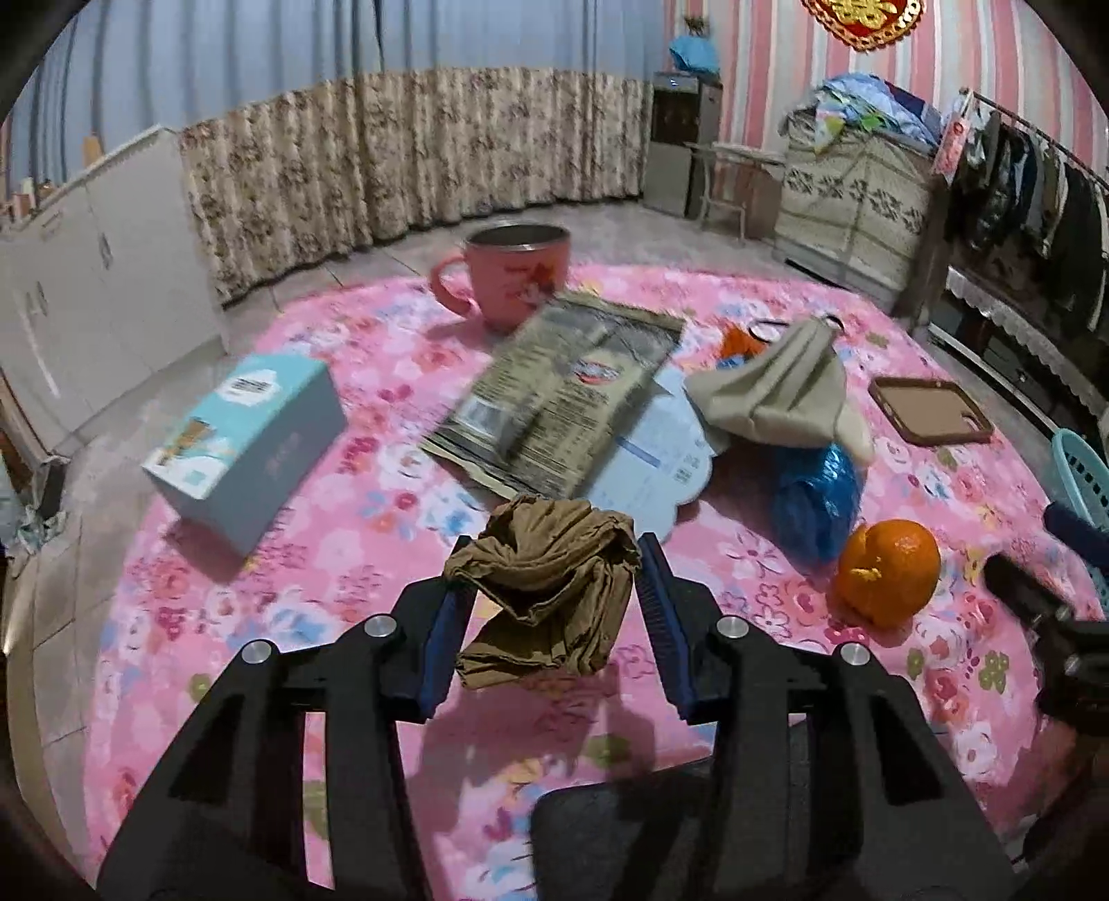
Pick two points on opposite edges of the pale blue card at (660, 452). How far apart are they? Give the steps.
Physical size ≈ 4.3 cm
Edge pixels: (628, 432), (708, 482)
Apparent size = sqrt((708 - 628)^2 + (482 - 432)^2) = 94 px
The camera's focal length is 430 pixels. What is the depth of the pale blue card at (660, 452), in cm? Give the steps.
Distance from the camera = focal length * physical size / apparent size = 430 * 4.3 / 94 = 19.7 cm
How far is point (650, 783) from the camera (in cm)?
9.6
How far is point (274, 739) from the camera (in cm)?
4.5
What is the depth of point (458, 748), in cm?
11.6
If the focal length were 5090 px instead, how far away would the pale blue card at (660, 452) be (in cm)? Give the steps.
Distance from the camera = focal length * physical size / apparent size = 5090 * 4.3 / 94 = 232.8 cm
